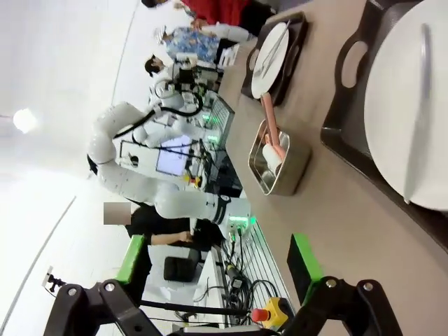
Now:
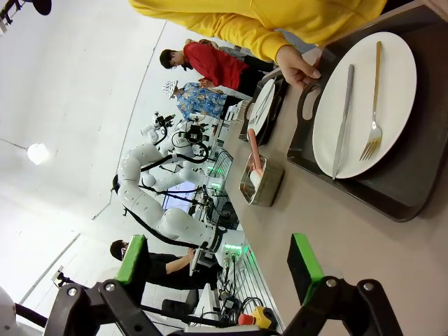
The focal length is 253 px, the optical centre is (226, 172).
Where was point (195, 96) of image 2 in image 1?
[186, 40]
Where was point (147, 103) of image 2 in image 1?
[136, 52]
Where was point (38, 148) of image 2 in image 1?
[23, 114]
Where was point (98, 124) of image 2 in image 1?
[85, 80]
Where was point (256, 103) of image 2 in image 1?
[262, 50]
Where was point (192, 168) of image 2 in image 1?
[185, 119]
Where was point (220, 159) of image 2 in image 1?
[216, 109]
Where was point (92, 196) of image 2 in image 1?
[85, 154]
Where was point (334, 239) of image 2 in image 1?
[395, 280]
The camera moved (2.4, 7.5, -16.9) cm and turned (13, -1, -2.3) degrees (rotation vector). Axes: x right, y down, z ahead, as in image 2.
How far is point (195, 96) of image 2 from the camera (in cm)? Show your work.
Same point in image 1: (186, 40)
Lens distortion: too large to triangulate
Depth ≈ 326.9 cm
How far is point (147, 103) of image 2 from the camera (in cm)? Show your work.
Same point in image 1: (136, 52)
Lens distortion: too large to triangulate
Depth ≈ 511.0 cm
